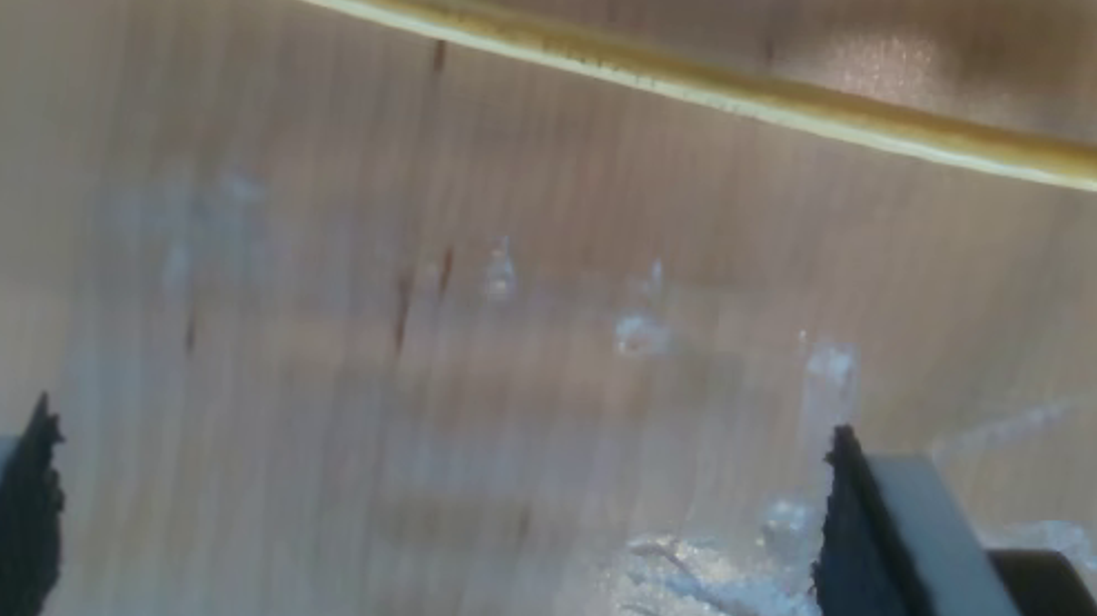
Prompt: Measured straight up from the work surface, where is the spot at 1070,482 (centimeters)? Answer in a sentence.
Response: It's 0.0 centimetres up.

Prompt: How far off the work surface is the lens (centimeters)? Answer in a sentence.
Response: The camera is at 16.9 centimetres.

